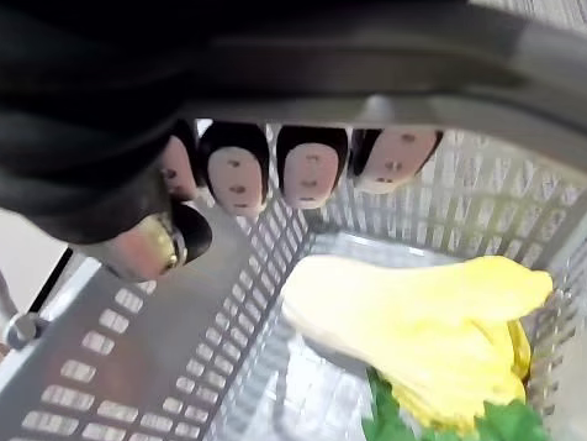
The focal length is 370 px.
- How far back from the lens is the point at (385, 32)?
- Maybe 5.6 centimeters.
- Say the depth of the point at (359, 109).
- 6.5 centimeters or so.
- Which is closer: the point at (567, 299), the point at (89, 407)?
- the point at (89, 407)
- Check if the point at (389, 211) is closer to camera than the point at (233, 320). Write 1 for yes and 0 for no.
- 0
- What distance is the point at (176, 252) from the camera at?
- I'd estimate 9.7 centimeters.
